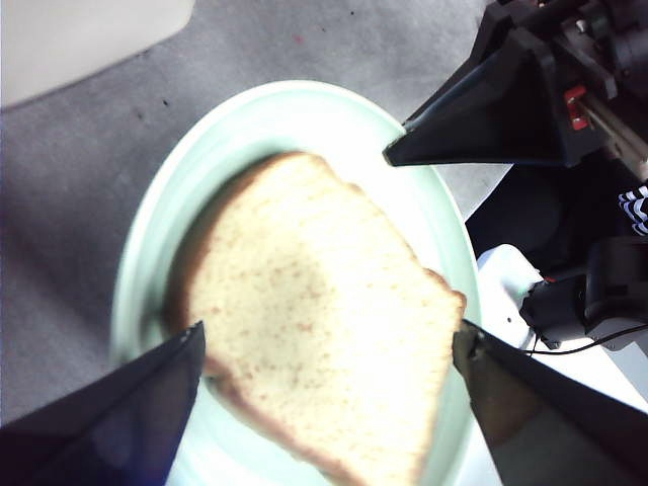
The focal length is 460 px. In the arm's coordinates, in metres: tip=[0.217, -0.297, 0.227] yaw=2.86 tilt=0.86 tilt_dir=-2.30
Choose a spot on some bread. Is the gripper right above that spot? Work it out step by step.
Bread: at (314, 324)
Spot straight below the gripper: (290, 353)
Error right in the image ~ 0.009 m
Error up in the image ~ 0.010 m
Image right, in the arm's axes = (cos(yaw), sin(yaw)) = (cos(2.86), sin(2.86)) = (-0.961, 0.278)
Image up, in the arm's axes = (-sin(yaw), cos(yaw)) = (-0.278, -0.961)
Move = error right * image right + error up * image up = 0.009 * (-0.961, 0.278) + 0.010 * (-0.278, -0.961) = (-0.011, -0.007) m
Target = tip + move = (0.217, -0.297) + (-0.011, -0.007) = (0.206, -0.304) m
Distance to move = sqrt((-0.011)**2 + (-0.007)**2) = 0.013 m
Lined up (within 0.02 m)? 0.013 < 0.02, so yes
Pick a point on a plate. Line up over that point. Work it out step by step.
Plate: at (152, 233)
Spot straight below the gripper: (290, 353)
Error right in the image ~ -0.050 m
Error up in the image ~ 0.031 m
Image right, in the arm's axes = (cos(yaw), sin(yaw)) = (cos(2.86), sin(2.86)) = (-0.961, 0.278)
Image up, in the arm's axes = (-sin(yaw), cos(yaw)) = (-0.278, -0.961)
Move = error right * image right + error up * image up = -0.050 * (-0.961, 0.278) + 0.031 * (-0.278, -0.961) = (0.039, -0.044) m
Target = tip + move = (0.217, -0.297) + (0.039, -0.044) = (0.256, -0.341) m
Distance to move = sqrt(0.039**2 + (-0.044)**2) = 0.059 m
Already lined up (within 0.02 m)? 0.059 >= 0.02, so no
